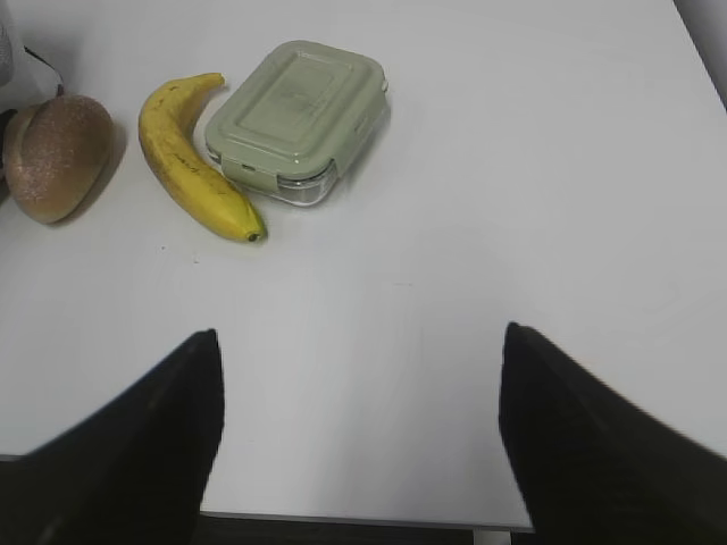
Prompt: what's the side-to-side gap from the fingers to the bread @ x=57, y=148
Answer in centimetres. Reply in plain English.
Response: Centering the tool tip on the bread @ x=57, y=148 calls for a sideways translation of 21.2 cm left.

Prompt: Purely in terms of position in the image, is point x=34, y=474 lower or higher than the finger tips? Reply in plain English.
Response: In the image, point x=34, y=474 appears lower than the finger tips.

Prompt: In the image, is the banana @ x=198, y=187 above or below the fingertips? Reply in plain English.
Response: In the image, the banana @ x=198, y=187 is above the fingertips.

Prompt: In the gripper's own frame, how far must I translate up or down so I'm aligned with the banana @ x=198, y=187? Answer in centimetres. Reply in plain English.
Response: The gripper's vertical error to the banana @ x=198, y=187, expressed in its own frame, is 5.1 cm down.

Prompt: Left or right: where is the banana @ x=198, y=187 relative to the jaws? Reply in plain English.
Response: From the hand's current position, the banana @ x=198, y=187 is to the left.

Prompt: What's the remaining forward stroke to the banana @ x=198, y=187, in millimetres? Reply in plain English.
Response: The remaining forward travel before the fingers are even with the banana @ x=198, y=187 is 290 mm.

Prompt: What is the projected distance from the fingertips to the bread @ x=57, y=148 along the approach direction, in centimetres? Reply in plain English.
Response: Moving straight along its axis, the tool tip reaches the level of the bread @ x=57, y=148 after 30.4 cm.

